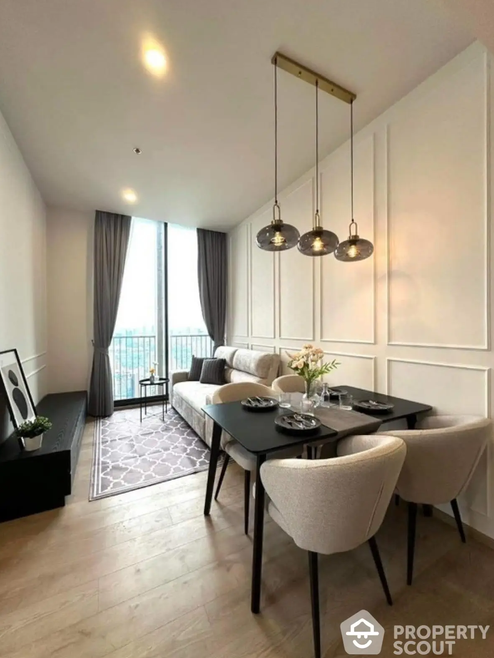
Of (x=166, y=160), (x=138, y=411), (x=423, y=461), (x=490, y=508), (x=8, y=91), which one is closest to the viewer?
(x=423, y=461)

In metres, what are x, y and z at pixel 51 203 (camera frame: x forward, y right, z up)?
(4.05, -2.95, 1.90)

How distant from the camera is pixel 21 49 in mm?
1749

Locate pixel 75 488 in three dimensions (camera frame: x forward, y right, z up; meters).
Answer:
(2.36, -1.51, -1.40)

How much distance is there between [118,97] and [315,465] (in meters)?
2.88

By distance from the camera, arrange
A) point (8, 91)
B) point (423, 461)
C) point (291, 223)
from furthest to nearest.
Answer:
1. point (291, 223)
2. point (8, 91)
3. point (423, 461)

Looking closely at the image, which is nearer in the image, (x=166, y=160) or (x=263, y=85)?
(x=263, y=85)

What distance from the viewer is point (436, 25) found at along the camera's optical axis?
1647 mm

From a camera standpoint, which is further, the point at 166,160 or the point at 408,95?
the point at 166,160

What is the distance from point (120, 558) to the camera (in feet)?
5.43

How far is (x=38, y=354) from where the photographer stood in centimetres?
356

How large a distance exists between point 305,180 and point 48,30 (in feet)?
8.19

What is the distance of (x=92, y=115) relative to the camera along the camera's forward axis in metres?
2.29

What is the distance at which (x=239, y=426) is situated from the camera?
1.64 metres

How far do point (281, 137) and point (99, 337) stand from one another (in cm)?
377

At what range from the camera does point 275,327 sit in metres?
3.82

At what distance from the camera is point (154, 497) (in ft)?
7.34

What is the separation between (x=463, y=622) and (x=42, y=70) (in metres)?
4.12

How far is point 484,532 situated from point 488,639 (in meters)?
0.70

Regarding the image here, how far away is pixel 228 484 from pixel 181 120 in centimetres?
326

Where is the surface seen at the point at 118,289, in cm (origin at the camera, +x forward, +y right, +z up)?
(441, -212, 64)

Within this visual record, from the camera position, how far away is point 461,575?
1.53 m
